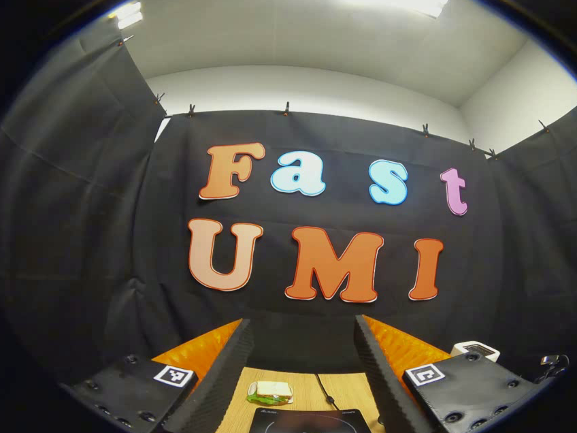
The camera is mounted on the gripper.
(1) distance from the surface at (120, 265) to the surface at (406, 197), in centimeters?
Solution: About 123.2 cm.
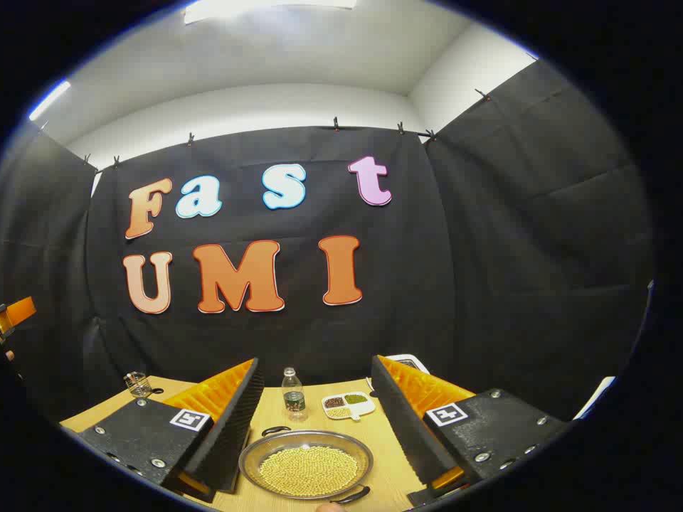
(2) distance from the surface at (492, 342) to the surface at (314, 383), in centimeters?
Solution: About 76.3 cm.
